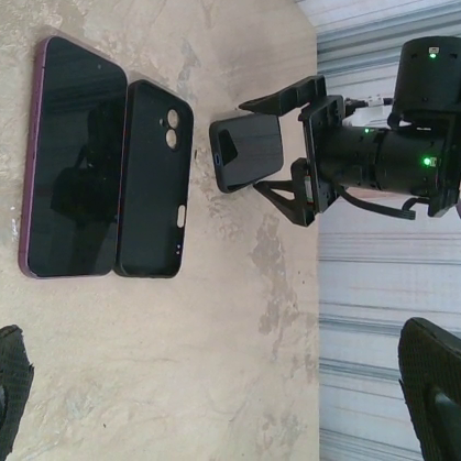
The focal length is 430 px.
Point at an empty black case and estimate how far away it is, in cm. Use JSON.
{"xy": [153, 180], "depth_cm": 34.2}
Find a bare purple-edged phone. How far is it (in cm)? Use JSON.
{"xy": [73, 158], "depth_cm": 27.1}
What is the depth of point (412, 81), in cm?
35.1
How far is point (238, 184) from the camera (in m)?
0.455
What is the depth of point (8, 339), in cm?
9.1
